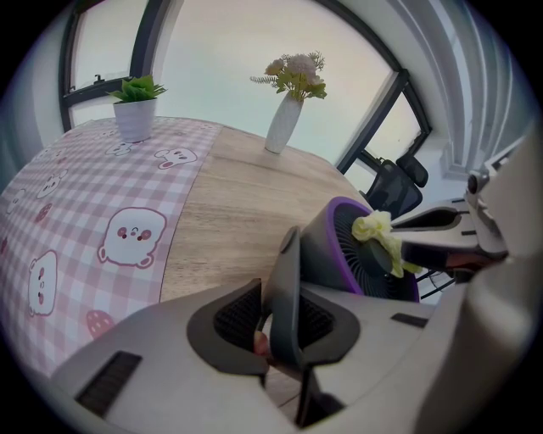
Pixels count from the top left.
[request] Who is nearer to the camera, the point at (190, 282) or the point at (183, 224)?
[reply] point at (190, 282)
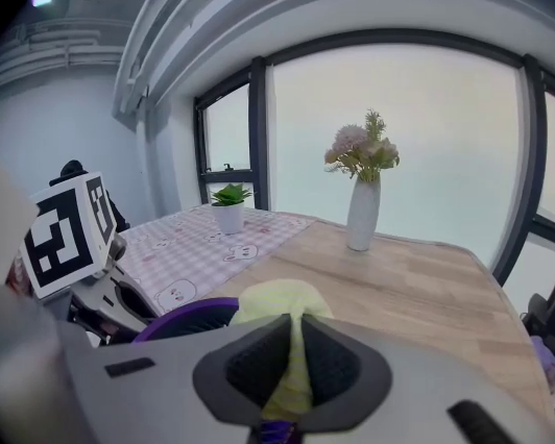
[request] Who is nearer to the camera, the point at (251, 338) or the point at (225, 235)?
[reply] point at (251, 338)
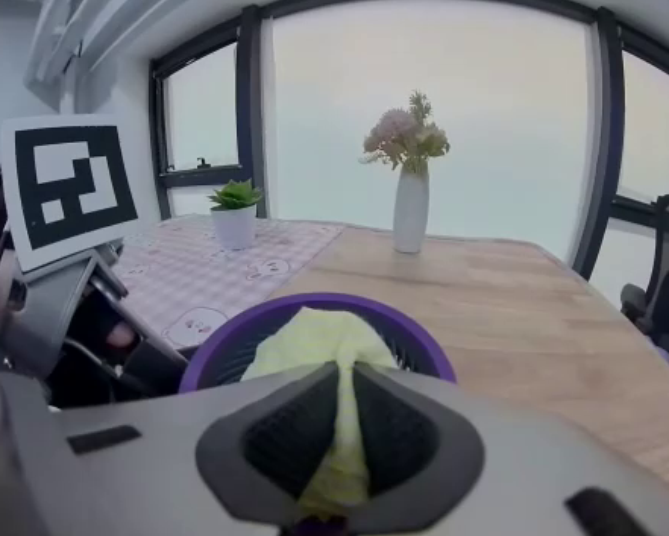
[request] Who is nearer to the camera, the point at (425, 307) or the point at (163, 116)?
[reply] point at (425, 307)
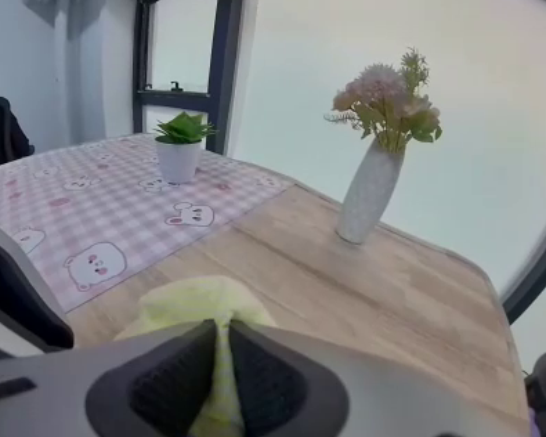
[request] Who is nearer to the camera, the point at (57, 155) or the point at (47, 199)?
[reply] point at (47, 199)
